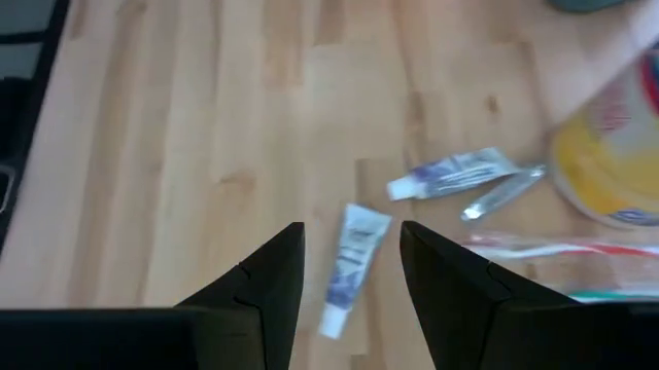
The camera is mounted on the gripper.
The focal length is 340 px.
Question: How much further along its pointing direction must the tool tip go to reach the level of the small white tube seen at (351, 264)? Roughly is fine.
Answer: 13 cm

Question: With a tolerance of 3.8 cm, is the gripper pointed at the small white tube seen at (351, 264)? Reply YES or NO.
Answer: NO

